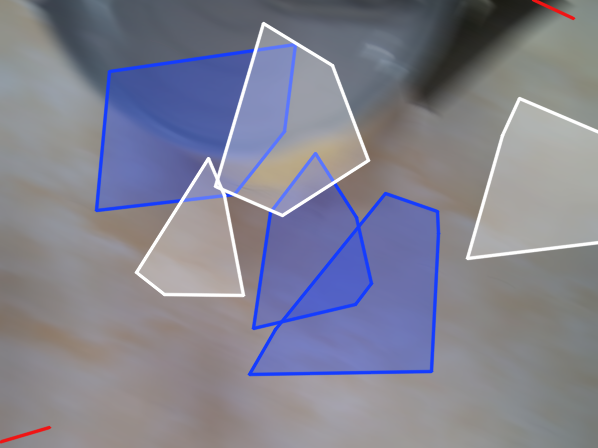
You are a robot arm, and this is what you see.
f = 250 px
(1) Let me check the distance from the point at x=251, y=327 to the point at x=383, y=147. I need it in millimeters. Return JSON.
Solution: {"result_mm": 90}
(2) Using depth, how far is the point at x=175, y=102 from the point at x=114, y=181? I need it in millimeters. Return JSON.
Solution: {"result_mm": 42}
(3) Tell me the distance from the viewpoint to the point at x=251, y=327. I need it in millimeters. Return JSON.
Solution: {"result_mm": 105}
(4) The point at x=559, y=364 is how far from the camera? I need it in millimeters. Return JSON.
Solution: {"result_mm": 107}
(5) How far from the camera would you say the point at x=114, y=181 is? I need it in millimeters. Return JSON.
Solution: {"result_mm": 105}
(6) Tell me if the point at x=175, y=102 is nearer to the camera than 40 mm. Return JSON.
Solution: {"result": false}
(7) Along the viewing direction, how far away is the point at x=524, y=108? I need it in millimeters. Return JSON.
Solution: {"result_mm": 107}
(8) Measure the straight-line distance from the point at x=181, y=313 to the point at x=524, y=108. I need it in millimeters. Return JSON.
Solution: {"result_mm": 166}
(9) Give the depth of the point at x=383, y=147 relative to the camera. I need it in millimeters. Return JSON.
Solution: {"result_mm": 106}
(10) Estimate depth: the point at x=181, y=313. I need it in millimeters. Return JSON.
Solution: {"result_mm": 105}
